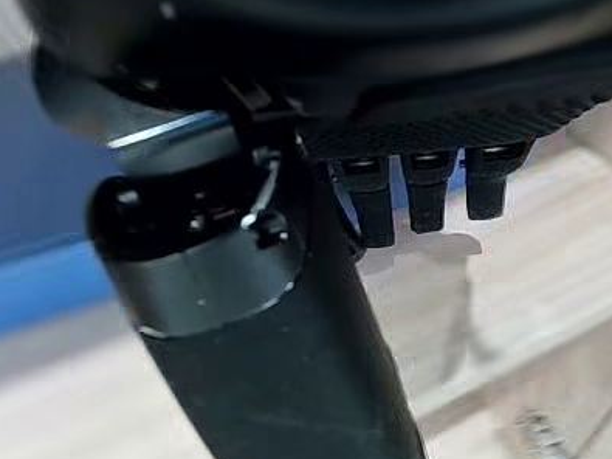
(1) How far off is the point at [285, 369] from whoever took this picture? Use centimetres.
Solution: 6.3 cm
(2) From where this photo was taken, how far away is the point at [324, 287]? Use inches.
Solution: 2.5 in
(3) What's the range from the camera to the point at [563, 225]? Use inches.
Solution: 7.6 in
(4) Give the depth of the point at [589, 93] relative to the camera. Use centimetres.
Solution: 5.9 cm
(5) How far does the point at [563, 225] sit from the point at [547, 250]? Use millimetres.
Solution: 16 mm
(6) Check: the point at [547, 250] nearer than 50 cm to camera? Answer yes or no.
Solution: Yes
